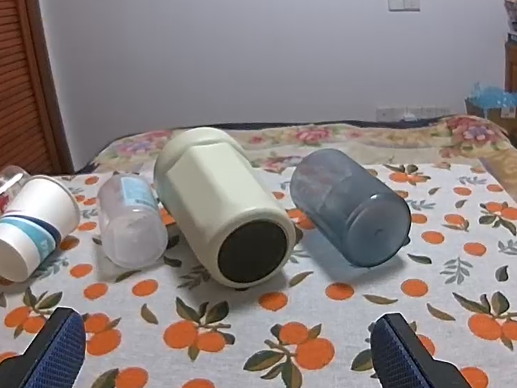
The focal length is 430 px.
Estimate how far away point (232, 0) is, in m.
2.051
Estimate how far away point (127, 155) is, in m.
1.386
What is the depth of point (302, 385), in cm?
22.9
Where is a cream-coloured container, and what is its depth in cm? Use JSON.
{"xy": [233, 225], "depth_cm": 28.4}
